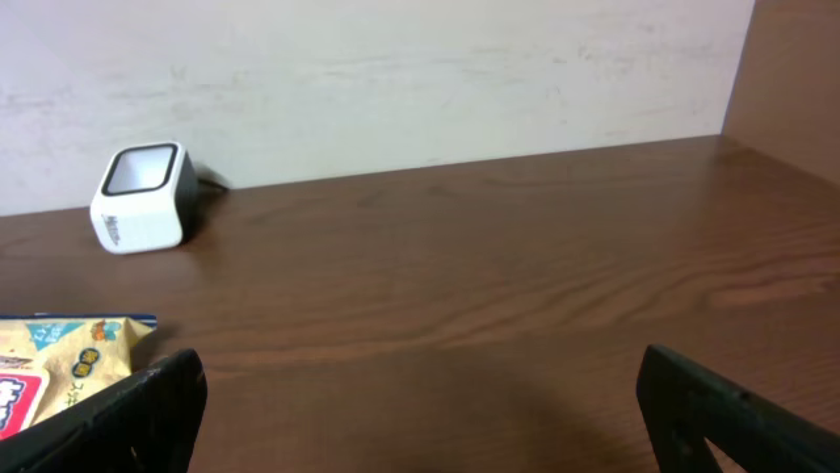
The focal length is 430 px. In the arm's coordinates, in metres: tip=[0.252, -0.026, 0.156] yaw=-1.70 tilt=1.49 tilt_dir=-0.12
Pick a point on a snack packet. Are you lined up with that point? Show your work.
Snack packet: pixel (66, 359)
Where the gripper would land if it went straight down: below the image
Error right in the image: about -0.245 m
Error up in the image: about 0.135 m
Image right, in the arm's axes = (cos(yaw), sin(yaw)) = (cos(-1.70), sin(-1.70)) = (-0.129, -0.992)
Image up, in the arm's axes = (-sin(yaw), cos(yaw)) = (0.992, -0.129)
Move = error right * image right + error up * image up = -0.245 * (-0.129, -0.992) + 0.135 * (0.992, -0.129) = (0.166, 0.226) m
New position = tip + move = (0.252, -0.026) + (0.166, 0.226) = (0.418, 0.200) m
Length of the move = sqrt(0.166^2 + 0.226^2) = 0.280 m
Lined up (within 0.02 m)? 0.280 >= 0.02, so no
